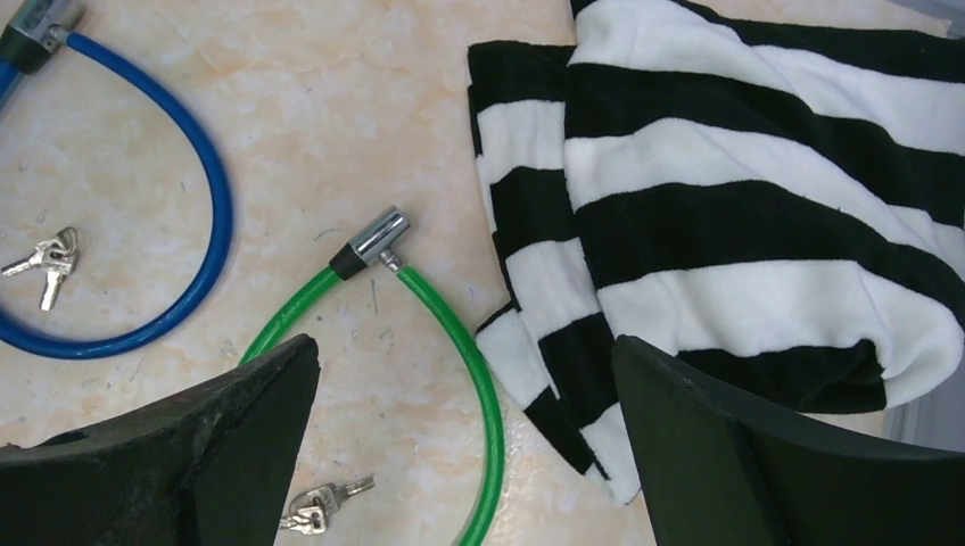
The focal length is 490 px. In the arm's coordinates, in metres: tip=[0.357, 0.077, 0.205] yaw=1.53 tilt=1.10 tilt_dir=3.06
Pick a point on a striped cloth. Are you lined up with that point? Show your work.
Striped cloth: at (722, 156)
Spot straight below the gripper: (451, 370)
Offset right in the picture ≈ 0.167 m
Offset up in the picture ≈ 0.133 m
Picture right, in the arm's axes = (cos(yaw), sin(yaw)) = (cos(1.53), sin(1.53)) = (0.041, 0.999)
Picture up, in the arm's axes = (-sin(yaw), cos(yaw)) = (-0.999, 0.041)
Move = offset right × picture right + offset up × picture up = 0.167 × (0.041, 0.999) + 0.133 × (-0.999, 0.041) = (-0.126, 0.172) m
Target = tip + move = (0.357, 0.077) + (-0.126, 0.172) = (0.231, 0.249) m
Distance to move = √((-0.126)² + 0.172²) = 0.213 m
Lined up (within 0.02 m)? 0.213 ≥ 0.02, so no
